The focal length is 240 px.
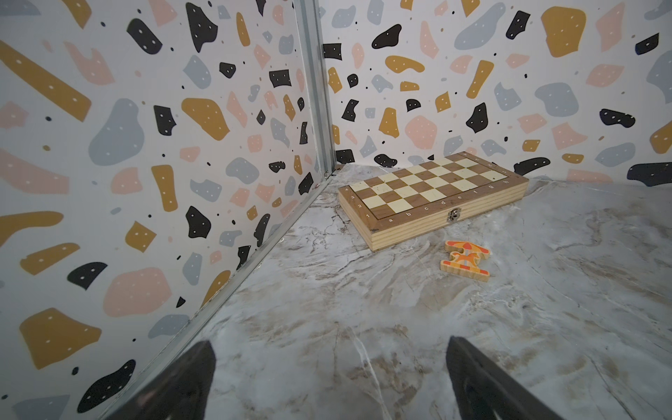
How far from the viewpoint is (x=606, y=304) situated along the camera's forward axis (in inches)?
8.21

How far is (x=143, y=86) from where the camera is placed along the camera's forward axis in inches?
9.40

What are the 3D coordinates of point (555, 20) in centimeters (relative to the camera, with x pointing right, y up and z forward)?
(29.0, 24.1, 30.4)

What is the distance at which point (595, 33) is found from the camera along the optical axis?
296 mm

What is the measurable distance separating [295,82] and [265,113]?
0.335 ft

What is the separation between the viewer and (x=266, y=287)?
0.276 m

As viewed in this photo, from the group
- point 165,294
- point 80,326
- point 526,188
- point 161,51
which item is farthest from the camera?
point 526,188

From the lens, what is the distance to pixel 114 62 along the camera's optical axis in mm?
216

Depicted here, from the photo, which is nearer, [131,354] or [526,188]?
[131,354]

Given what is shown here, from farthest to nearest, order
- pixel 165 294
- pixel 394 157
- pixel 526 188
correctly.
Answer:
pixel 394 157 > pixel 526 188 > pixel 165 294

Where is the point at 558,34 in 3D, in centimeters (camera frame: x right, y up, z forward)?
(29.9, 22.8, 30.9)

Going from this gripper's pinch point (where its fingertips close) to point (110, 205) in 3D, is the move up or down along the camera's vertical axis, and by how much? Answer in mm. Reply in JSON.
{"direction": "up", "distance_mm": 63}

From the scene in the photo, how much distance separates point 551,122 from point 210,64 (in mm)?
495

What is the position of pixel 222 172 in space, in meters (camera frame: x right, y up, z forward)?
(-0.156, 0.062, 0.334)

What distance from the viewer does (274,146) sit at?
1.374 ft

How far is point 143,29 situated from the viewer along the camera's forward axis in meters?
0.232

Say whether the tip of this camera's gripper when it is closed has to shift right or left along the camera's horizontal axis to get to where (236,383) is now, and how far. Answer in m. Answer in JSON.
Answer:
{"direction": "left", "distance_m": 0.081}

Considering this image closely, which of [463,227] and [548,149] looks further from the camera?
[548,149]

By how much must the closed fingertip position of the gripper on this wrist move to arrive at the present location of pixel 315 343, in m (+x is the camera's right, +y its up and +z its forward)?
(-0.015, -0.057, 0.121)

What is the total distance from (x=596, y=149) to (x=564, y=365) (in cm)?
34.7

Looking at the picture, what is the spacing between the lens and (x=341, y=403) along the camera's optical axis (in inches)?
6.99

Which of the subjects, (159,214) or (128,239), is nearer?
(128,239)

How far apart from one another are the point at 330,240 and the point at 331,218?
0.163ft

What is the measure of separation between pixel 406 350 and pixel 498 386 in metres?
0.146

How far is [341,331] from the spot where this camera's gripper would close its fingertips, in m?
0.136

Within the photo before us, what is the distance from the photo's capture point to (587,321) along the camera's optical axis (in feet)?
0.654

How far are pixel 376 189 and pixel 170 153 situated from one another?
26.8cm
